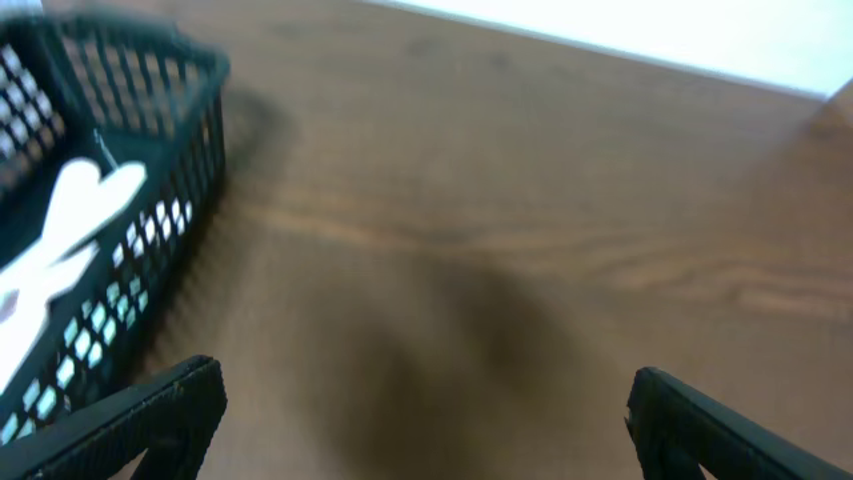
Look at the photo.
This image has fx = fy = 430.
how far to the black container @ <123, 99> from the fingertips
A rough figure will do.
31 cm

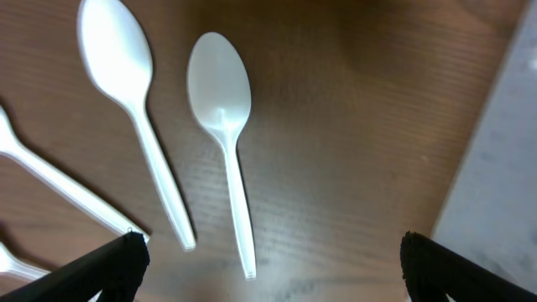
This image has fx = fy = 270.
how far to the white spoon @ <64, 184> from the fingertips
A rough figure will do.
16 cm

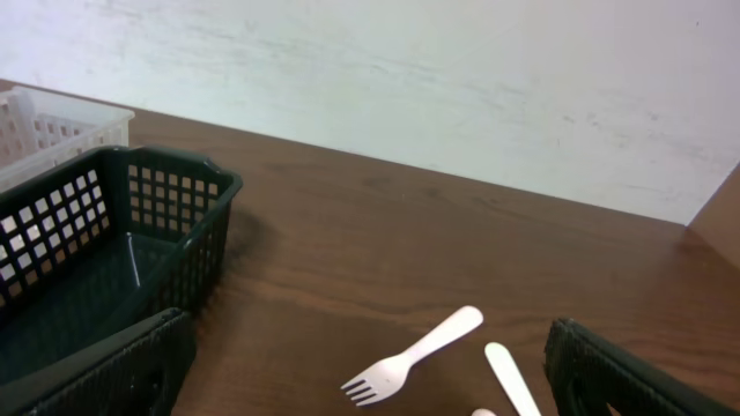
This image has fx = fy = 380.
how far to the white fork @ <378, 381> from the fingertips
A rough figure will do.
20 cm

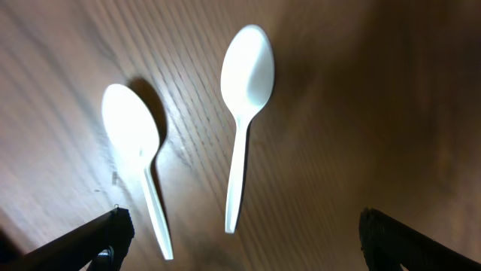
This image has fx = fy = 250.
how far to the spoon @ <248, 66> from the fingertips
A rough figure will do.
11 cm

